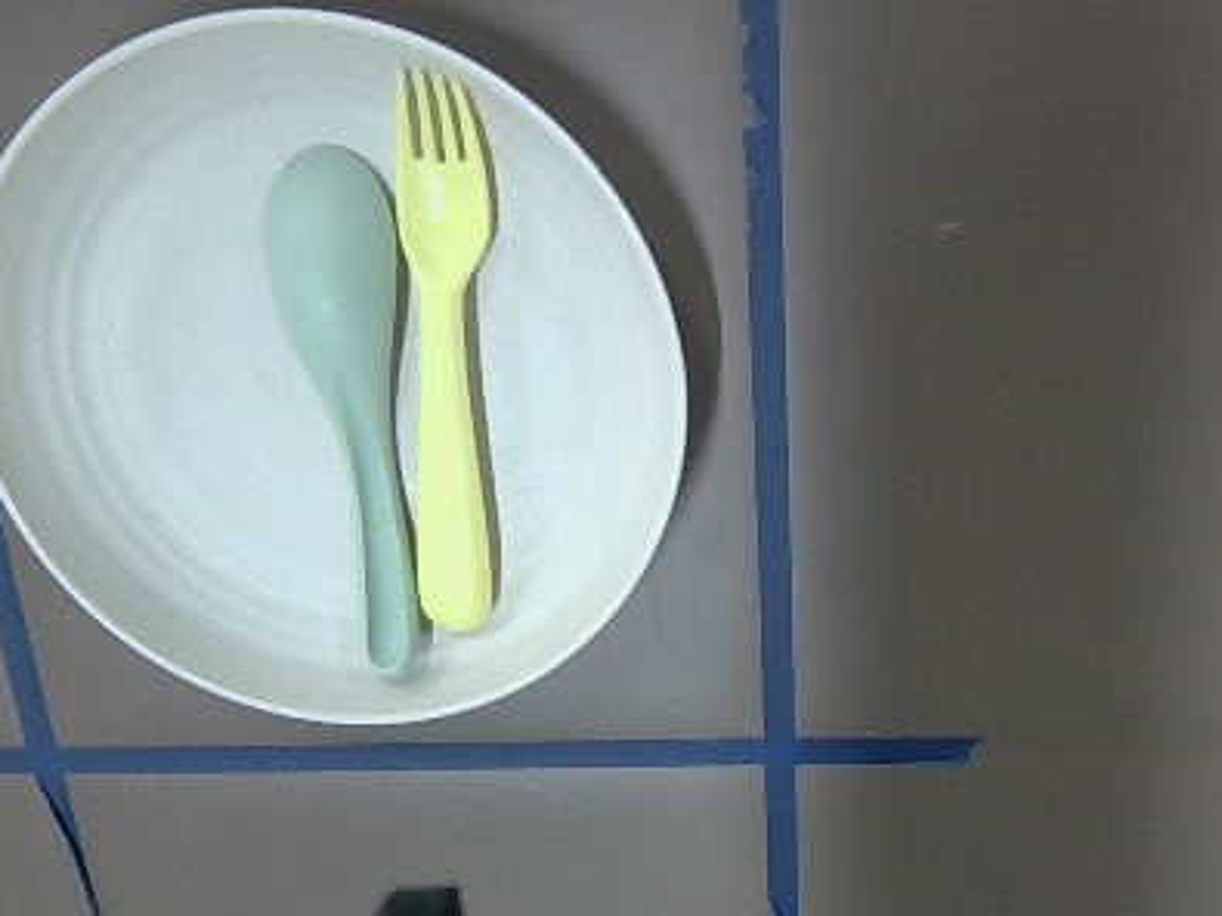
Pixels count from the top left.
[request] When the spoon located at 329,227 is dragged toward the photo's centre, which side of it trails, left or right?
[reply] Left
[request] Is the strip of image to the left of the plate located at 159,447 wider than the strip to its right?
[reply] No
